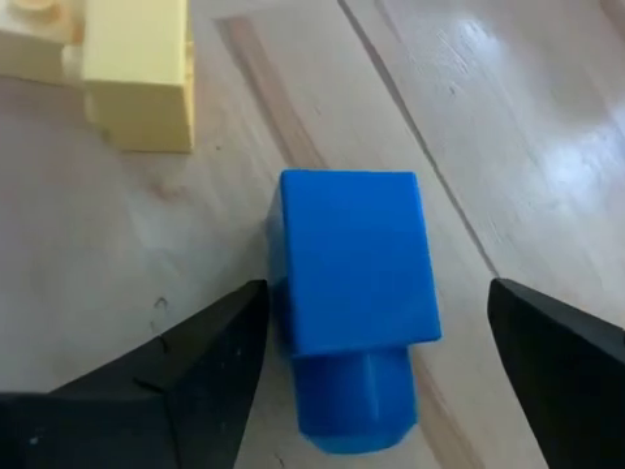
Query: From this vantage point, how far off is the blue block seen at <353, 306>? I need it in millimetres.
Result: Estimated at 78 mm.
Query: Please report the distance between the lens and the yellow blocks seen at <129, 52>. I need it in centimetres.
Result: 8.4 cm, roughly.
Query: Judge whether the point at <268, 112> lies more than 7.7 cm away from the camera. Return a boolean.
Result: true
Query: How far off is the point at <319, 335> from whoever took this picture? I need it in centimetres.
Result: 7.6 cm, roughly.
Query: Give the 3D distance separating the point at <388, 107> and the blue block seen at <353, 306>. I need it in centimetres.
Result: Approximately 7.6 cm.
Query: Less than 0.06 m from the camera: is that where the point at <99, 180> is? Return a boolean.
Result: false
